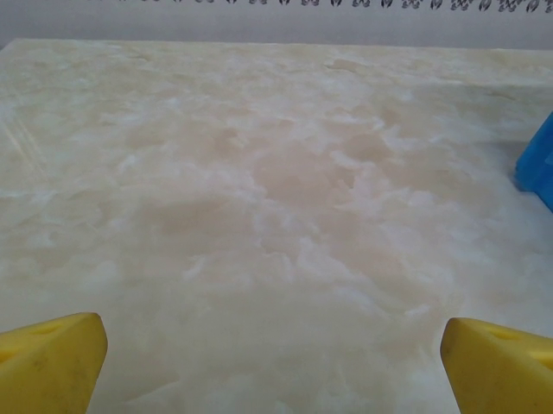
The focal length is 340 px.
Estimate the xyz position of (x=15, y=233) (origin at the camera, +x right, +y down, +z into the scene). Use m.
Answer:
(-0.150, 0.014, 0.198)

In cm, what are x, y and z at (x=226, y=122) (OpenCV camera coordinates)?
(-3.7, -7.3, 28.3)

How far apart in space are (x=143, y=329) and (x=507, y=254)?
210 mm

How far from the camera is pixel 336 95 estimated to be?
32.1 cm

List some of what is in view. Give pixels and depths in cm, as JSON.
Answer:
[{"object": "bin", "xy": [537, 168], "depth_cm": 22.5}]

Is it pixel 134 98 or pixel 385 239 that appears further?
pixel 134 98

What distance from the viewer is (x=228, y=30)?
1.330 ft

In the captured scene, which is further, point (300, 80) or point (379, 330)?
point (300, 80)

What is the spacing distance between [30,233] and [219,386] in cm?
14.5

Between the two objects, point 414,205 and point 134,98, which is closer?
point 414,205

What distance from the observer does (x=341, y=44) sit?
424mm

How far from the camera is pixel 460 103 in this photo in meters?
0.322

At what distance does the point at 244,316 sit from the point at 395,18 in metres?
0.404

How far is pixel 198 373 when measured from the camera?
150mm

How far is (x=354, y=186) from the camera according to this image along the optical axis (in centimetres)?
23.6

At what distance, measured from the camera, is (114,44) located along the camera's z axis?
381mm

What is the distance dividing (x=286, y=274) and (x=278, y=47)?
1.004 feet

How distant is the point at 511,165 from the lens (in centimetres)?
26.0
